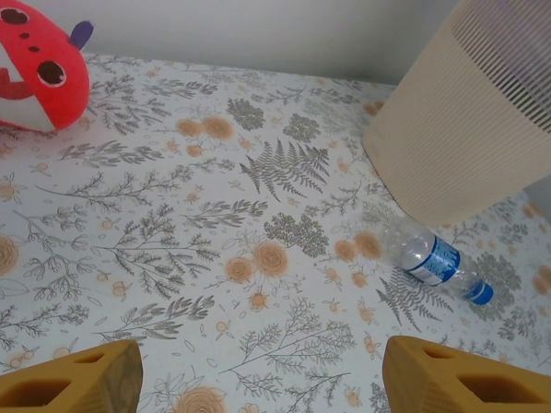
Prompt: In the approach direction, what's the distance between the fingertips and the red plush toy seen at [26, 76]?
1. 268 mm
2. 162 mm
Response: 1

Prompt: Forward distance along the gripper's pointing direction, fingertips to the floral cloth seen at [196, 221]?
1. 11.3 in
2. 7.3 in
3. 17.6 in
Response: 1

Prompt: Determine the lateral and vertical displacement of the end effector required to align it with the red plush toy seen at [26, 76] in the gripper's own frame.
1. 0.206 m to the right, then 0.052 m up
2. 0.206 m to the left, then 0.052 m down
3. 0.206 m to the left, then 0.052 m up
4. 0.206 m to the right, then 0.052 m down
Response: 3

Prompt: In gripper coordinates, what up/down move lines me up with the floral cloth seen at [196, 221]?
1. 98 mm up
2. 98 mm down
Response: 2

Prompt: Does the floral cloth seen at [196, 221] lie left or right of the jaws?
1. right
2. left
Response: 2

